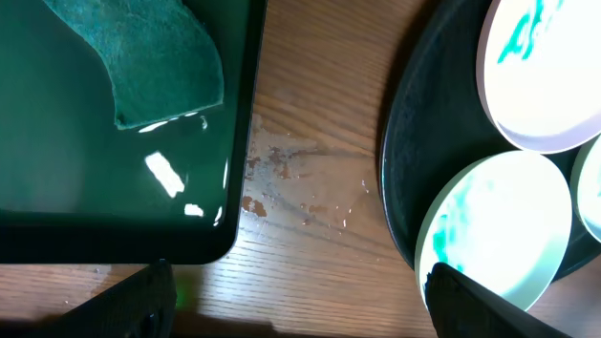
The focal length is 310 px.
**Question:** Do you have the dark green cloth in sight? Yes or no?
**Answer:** Yes

